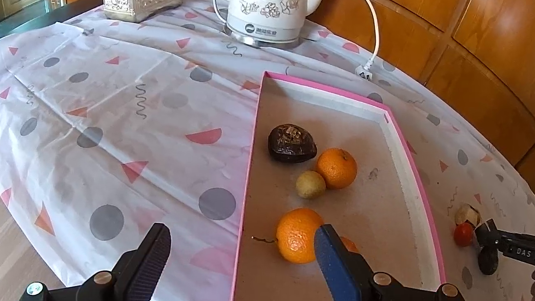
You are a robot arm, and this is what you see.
Can you tell me whether the dark fruit seen at (291, 143) or the pink tray is closer to the camera? Answer in a sentence. Between the dark fruit seen at (291, 143) and the pink tray, the one more in the foreground is the pink tray.
How far should the jaws open to grab the dark fruit seen at (291, 143)? Roughly is fine. Answer in a sentence. To fit around the dark fruit seen at (291, 143), the fingers should spread 5cm.
If you measured straight from the small yellowish fruit seen at (310, 184) to the white kettle seen at (268, 1) with a ruler, what would you get? Roughly is fine. Answer in a sentence. The segment joining the small yellowish fruit seen at (310, 184) and the white kettle has a length of 32cm.
What depth does the camera see the small yellowish fruit seen at (310, 184) at? Roughly is fine. Answer in a sentence. The small yellowish fruit seen at (310, 184) has a depth from the camera of 21cm.
